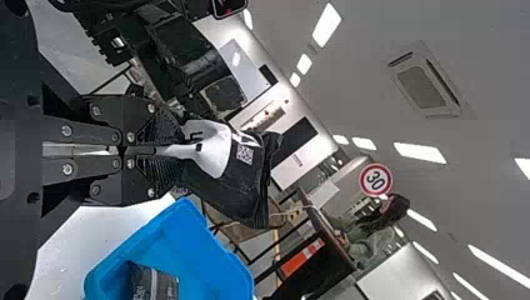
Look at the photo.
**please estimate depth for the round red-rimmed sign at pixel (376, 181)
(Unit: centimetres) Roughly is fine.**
376

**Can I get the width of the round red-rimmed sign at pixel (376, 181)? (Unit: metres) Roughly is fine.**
0.41

